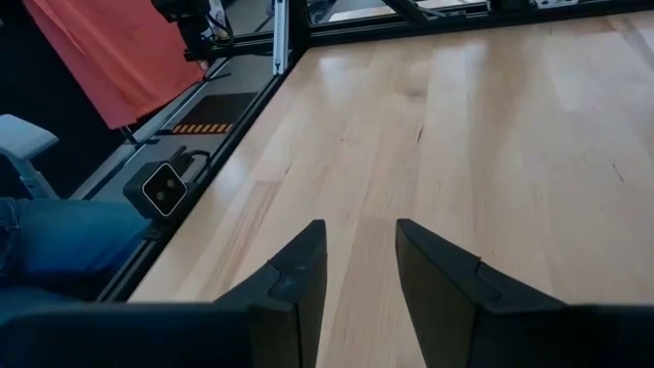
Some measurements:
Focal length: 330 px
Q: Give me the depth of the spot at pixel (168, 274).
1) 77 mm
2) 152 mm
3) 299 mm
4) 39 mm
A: 3
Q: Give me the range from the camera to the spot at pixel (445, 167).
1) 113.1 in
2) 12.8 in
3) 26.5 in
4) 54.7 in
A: 2
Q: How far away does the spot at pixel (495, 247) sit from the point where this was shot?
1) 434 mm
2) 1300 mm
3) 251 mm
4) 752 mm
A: 3
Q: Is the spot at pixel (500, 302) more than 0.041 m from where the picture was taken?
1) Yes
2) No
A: 1
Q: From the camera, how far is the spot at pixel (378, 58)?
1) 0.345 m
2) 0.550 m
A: 2
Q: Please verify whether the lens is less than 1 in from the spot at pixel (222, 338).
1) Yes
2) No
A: 2
